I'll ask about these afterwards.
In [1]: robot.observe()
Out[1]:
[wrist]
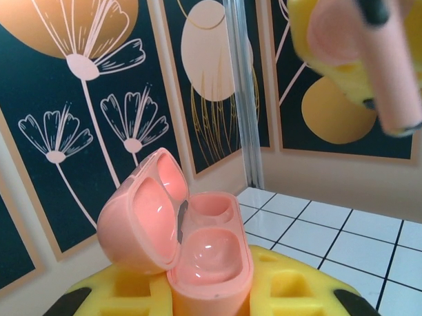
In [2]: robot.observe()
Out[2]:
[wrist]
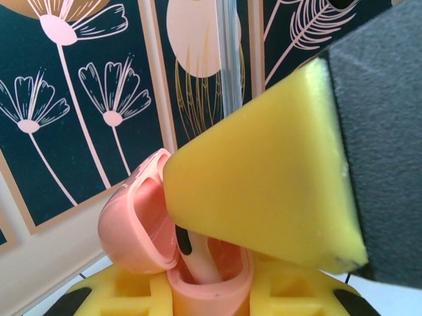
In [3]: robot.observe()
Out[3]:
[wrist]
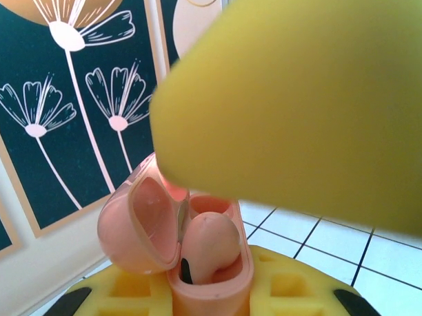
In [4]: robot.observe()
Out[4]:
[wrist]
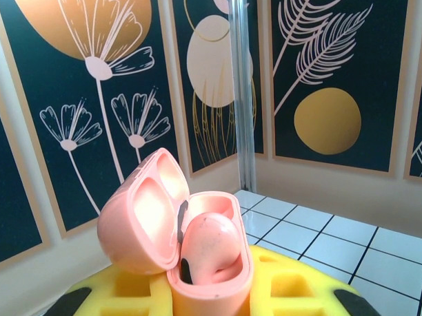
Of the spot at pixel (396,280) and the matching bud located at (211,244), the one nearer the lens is the matching bud located at (211,244).
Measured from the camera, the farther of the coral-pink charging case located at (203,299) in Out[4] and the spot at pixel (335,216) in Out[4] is the spot at pixel (335,216) in Out[4].
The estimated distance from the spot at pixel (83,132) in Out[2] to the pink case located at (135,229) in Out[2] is 493 mm.
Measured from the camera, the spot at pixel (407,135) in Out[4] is 614 mm away.
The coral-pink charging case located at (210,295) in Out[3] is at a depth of 60 mm.
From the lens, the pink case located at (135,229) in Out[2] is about 56 mm away.
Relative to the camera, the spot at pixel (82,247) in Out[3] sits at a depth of 525 mm.
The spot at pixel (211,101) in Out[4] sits 786 mm from the camera.
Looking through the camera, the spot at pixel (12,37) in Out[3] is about 384 mm away.
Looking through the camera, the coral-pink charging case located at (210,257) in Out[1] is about 73 mm away.
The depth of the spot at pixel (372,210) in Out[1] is 690 mm.
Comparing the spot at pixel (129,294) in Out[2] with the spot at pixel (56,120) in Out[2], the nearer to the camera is the spot at pixel (129,294) in Out[2].
